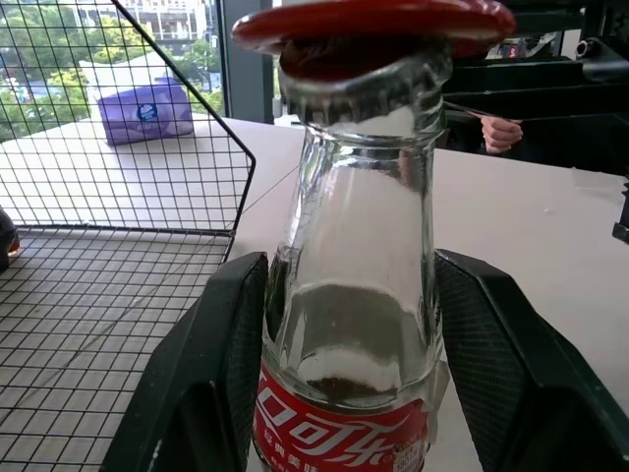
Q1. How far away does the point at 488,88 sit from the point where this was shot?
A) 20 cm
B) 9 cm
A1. B)

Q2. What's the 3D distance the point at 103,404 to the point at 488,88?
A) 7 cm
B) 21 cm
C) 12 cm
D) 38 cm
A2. B)

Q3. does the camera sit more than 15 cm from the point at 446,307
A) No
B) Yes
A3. A)

